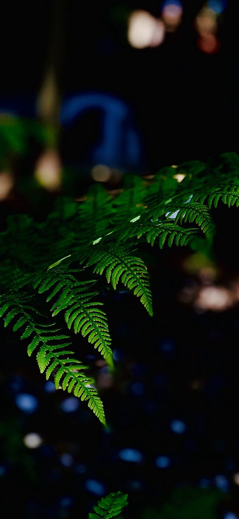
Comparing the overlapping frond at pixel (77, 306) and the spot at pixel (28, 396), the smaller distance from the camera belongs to the overlapping frond at pixel (77, 306).
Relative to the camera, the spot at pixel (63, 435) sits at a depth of 69.3 centimetres.
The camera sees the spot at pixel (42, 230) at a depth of 66.7 centimetres.
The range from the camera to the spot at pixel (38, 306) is 59.6 centimetres.
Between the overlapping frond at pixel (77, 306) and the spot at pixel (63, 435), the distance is 19.4 centimetres.
